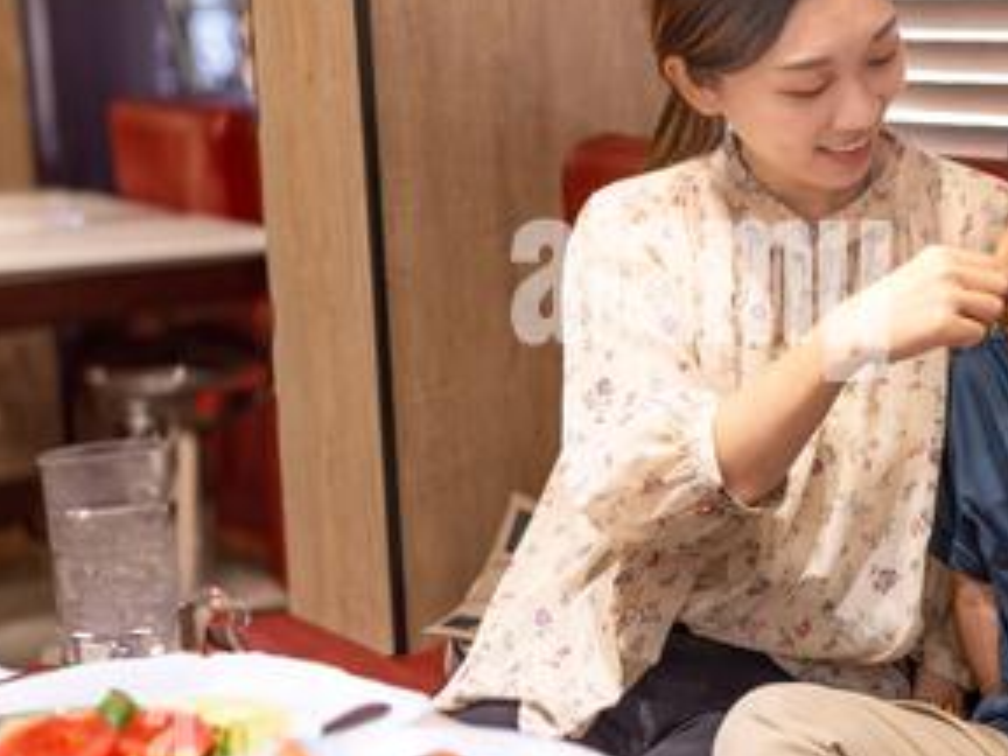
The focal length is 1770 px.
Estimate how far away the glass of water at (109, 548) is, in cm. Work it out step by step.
Edges: (102, 439), (125, 653)
Real size ≈ 18.5 cm
Apparent size = √((125 − 102)² + (653 − 439)²) = 215 px
Distance = focal length × real size ÷ apparent size = 1770 × 18.5 ÷ 215 = 152.3 cm
